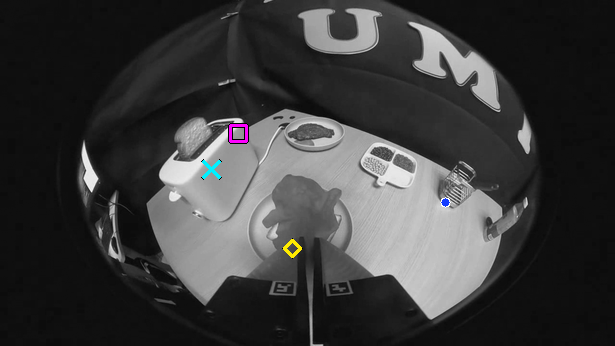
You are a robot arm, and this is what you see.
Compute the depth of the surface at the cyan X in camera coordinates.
23.1 cm
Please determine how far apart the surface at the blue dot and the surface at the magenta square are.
54.4 cm
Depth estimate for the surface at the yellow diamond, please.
12.2 cm
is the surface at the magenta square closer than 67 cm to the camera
Yep
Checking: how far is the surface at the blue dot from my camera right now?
30.5 cm
